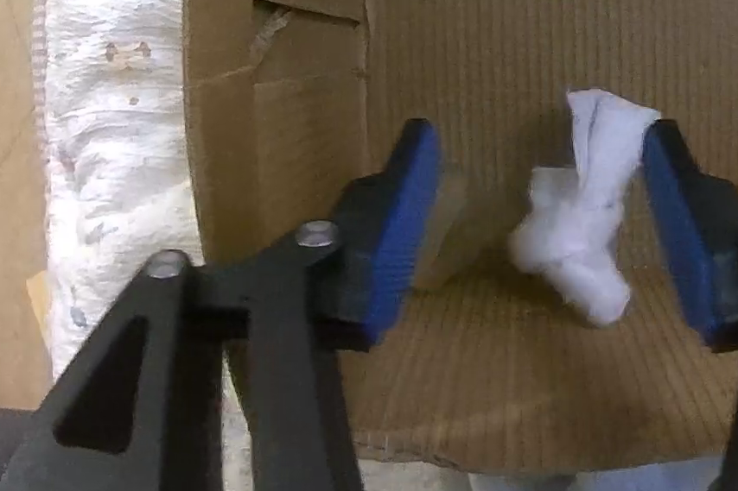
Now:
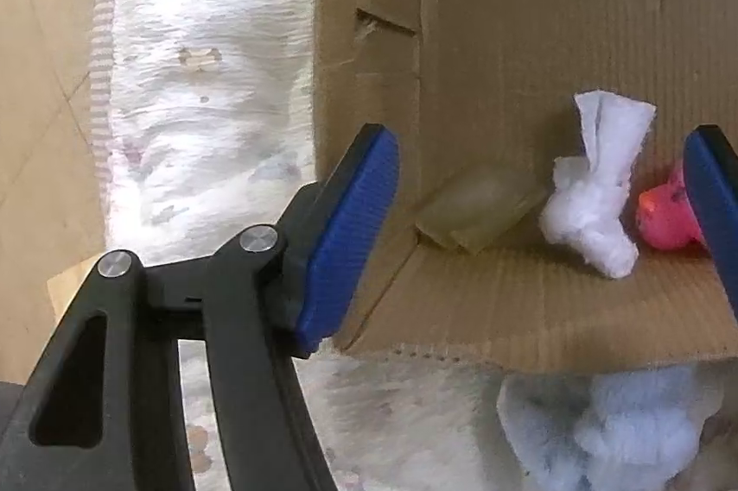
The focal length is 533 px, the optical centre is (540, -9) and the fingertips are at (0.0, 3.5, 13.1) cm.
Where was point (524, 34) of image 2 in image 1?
[494, 20]
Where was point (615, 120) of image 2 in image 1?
[611, 126]
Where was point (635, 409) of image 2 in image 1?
out of view
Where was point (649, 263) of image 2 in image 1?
[645, 307]
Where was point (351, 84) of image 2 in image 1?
[245, 99]
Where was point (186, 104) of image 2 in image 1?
[114, 108]
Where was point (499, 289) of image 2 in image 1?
[462, 340]
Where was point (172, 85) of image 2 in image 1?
[100, 86]
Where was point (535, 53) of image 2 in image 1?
[509, 44]
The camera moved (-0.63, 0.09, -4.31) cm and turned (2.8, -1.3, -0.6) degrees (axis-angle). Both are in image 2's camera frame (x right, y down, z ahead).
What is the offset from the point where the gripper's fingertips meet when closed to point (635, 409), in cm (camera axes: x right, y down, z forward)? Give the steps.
Same point in image 1: out of view, so can't triangulate
Depth by eye ≈ 12.1 cm
Right of the camera ≈ 2.8 cm
Down from the camera ≈ 12.5 cm
From the fingertips = (right, down, depth) - fingertips = (2.8, 12.5, 12.1) - (0.0, 3.5, 13.1) = (2.8, 9.0, -1.0) cm
Would closing now pinch that exact spot? no
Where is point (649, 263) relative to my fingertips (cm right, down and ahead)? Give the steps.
Same point in image 1: (645, 307)
Lens distortion: too large to triangulate
Depth by eye ≈ 18.5 cm
Right of the camera ≈ 4.2 cm
Down from the camera ≈ 10.6 cm
From the fingertips = (right, down, depth) - fingertips = (4.2, 10.6, 18.5) - (0.0, 3.5, 13.1) = (4.2, 7.1, 5.4) cm
Would closing now pinch that exact spot? no
